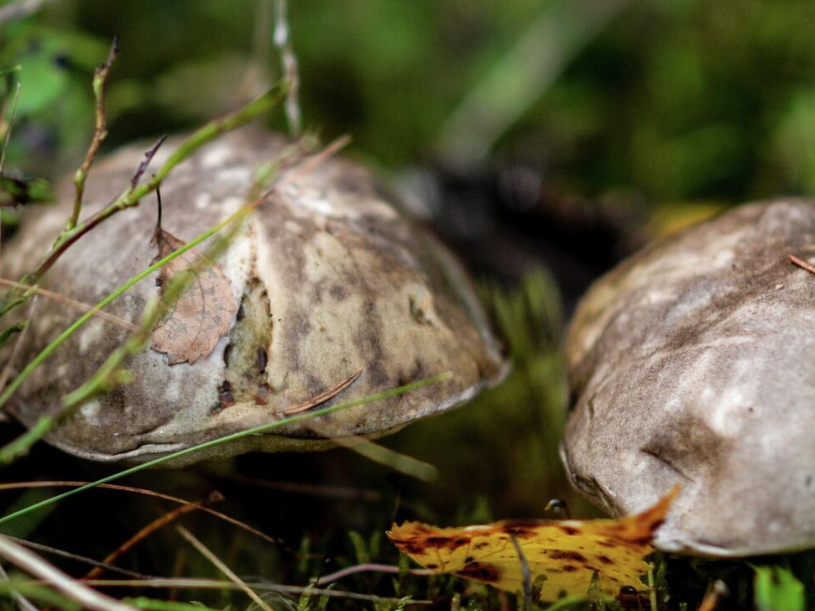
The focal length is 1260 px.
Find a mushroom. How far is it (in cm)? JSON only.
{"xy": [252, 306], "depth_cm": 19.9}
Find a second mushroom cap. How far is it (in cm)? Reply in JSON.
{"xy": [793, 378], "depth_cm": 18.0}
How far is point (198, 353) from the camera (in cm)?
19.5
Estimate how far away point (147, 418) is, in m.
0.194
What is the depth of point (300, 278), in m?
0.203
